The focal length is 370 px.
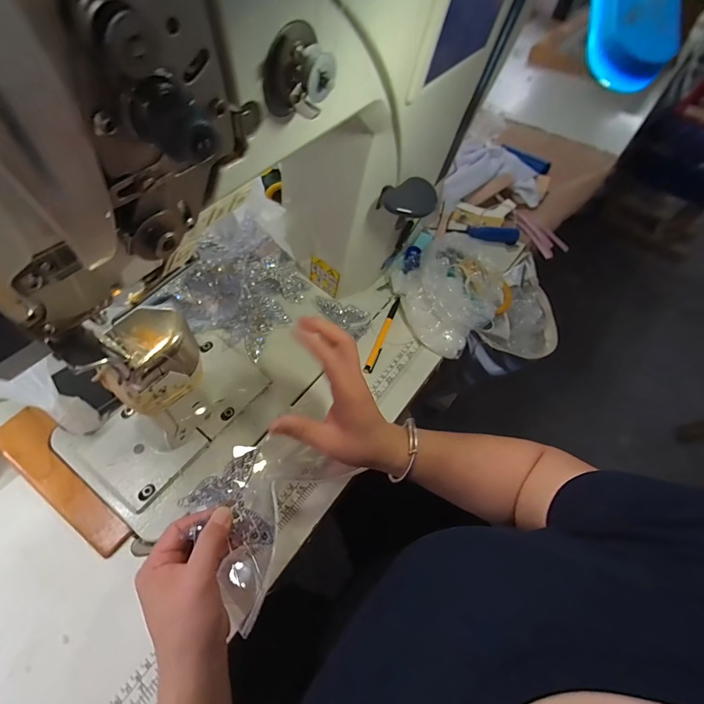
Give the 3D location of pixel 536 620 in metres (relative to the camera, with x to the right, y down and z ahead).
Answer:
(0.108, 0.156, 0.214)

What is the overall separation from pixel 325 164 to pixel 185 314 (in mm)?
263

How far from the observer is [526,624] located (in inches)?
8.50

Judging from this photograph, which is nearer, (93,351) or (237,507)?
(93,351)

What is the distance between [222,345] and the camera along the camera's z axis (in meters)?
0.475

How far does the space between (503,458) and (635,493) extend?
12.7 centimetres

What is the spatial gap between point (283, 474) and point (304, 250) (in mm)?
293

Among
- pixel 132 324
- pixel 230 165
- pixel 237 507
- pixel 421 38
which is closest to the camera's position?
pixel 230 165

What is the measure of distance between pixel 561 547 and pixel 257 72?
1.068 ft

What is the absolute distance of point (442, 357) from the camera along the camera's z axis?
1.684 ft

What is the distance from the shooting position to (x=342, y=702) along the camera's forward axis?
0.230 m

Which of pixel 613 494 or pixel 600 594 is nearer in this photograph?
pixel 600 594

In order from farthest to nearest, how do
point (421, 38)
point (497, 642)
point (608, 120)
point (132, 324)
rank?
point (608, 120) > point (132, 324) > point (421, 38) > point (497, 642)

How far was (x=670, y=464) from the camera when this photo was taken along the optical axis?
130.5 cm

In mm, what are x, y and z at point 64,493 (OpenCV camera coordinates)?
(-303, 149, 387)

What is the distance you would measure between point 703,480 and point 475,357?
130.5cm

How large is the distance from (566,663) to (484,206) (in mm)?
679

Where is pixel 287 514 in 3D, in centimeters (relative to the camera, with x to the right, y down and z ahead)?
(-7.0, 17.6, 40.0)

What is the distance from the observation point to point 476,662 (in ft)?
0.703

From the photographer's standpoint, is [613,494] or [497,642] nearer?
[497,642]

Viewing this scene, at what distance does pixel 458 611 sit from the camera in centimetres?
24.3

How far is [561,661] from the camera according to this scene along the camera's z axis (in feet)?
0.629

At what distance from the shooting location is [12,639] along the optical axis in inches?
13.12
